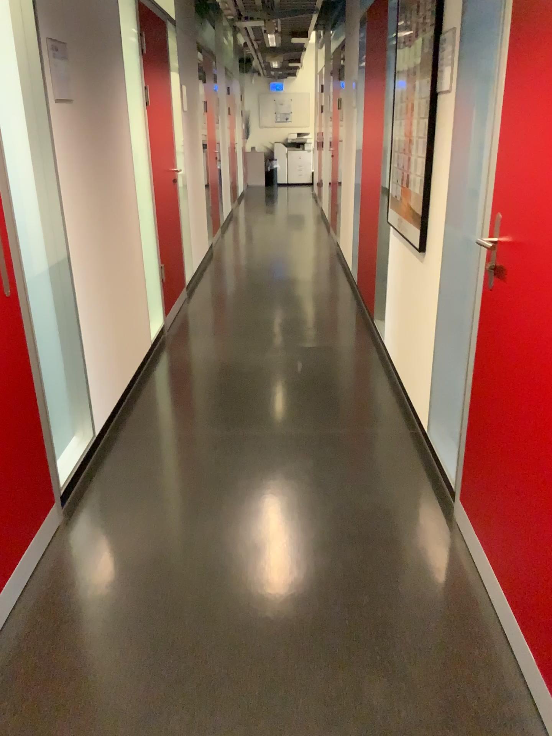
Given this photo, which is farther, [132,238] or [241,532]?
[132,238]

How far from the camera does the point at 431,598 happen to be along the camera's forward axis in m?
1.93

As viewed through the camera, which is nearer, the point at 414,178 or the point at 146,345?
the point at 414,178

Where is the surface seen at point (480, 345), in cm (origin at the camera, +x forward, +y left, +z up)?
(185, -62, 5)

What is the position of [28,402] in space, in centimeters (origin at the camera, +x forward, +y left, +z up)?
(205, 82, -14)

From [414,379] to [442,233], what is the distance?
0.81 m

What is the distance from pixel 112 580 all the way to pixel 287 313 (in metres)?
3.12

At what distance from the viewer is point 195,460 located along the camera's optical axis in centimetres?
277

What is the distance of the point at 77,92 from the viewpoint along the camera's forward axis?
2594 mm

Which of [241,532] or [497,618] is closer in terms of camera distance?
[497,618]

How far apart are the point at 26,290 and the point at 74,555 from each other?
93 centimetres

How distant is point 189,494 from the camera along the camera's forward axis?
8.23 ft

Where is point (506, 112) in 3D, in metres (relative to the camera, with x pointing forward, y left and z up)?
(1.62, -0.61, 0.66)

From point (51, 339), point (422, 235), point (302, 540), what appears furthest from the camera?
point (422, 235)

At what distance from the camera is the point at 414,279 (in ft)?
9.71

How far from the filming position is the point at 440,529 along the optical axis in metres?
2.25

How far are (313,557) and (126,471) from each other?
3.22 ft

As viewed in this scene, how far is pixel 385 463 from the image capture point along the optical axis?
2711mm

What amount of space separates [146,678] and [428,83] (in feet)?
7.80

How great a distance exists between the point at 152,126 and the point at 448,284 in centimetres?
254

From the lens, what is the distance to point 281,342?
4.24 metres

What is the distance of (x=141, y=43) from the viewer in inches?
148

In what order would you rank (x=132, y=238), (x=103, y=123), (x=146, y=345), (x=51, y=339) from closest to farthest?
1. (x=51, y=339)
2. (x=103, y=123)
3. (x=132, y=238)
4. (x=146, y=345)
